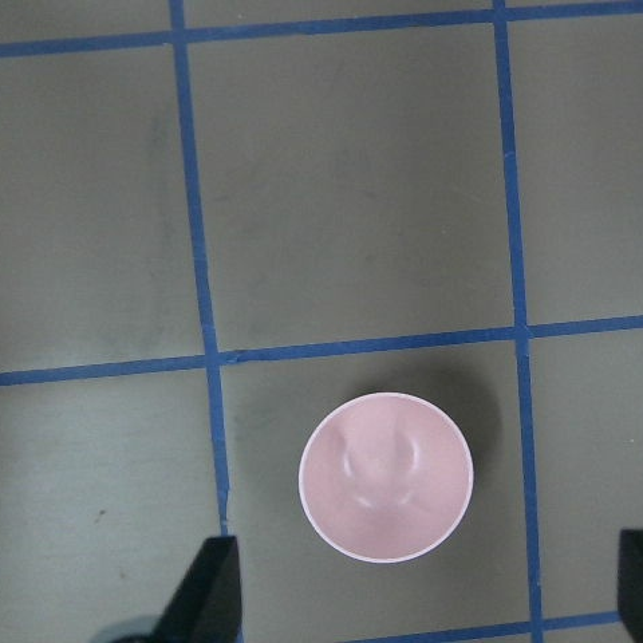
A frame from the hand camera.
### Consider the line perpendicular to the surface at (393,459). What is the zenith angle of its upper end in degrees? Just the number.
4

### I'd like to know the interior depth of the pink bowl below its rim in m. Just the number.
0.05

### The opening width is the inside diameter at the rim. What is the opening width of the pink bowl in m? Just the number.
0.11

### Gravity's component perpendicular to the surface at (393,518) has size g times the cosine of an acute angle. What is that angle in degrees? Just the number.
50

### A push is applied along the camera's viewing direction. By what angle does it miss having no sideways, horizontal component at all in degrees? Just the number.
4

